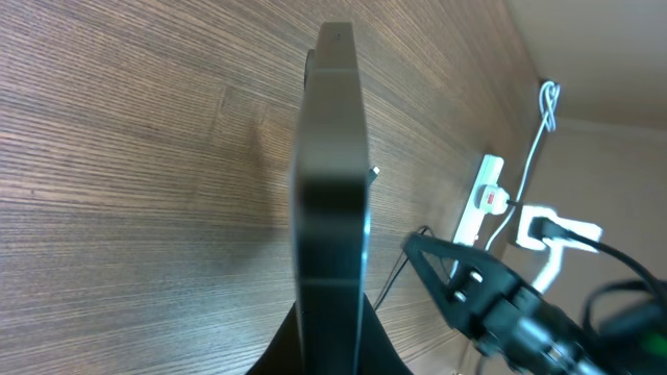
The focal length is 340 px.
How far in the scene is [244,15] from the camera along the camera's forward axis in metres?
0.232

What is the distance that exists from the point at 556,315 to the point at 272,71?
300mm

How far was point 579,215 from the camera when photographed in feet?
2.830

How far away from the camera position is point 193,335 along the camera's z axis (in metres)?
0.278

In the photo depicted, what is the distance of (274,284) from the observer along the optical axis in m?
0.328

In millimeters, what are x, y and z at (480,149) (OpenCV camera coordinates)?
(265, -70, 607)

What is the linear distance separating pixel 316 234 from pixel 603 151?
3.465 feet

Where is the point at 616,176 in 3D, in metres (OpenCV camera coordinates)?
(0.698, -0.029, 0.825)

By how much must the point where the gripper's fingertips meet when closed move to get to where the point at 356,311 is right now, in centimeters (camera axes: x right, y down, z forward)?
(0.5, -1.2, -3.5)

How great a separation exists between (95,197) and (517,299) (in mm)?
305

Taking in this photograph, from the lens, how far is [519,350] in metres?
0.267

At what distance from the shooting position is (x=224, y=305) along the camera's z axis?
0.956ft

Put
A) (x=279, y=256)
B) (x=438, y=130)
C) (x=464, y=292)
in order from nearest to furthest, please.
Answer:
(x=464, y=292)
(x=279, y=256)
(x=438, y=130)

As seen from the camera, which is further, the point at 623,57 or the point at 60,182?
the point at 623,57

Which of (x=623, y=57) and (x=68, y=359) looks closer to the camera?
(x=68, y=359)

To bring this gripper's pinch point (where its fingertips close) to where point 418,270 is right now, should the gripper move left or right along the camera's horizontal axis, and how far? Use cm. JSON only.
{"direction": "right", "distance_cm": 7.4}

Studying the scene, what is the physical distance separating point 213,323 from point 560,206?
3.053ft

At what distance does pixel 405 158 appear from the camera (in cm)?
43.4

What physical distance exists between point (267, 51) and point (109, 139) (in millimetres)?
123

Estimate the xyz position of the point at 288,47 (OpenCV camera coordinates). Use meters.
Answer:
(-0.036, -0.110, 0.263)

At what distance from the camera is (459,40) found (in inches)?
17.45

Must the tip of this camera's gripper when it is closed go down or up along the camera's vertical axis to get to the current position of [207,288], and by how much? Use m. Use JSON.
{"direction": "down", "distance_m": 0.048}

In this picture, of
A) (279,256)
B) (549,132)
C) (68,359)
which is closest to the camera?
(68,359)

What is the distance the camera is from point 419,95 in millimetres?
413

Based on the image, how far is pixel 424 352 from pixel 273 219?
22.88 inches

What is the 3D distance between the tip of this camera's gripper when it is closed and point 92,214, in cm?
17.9

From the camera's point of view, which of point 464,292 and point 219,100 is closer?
point 219,100
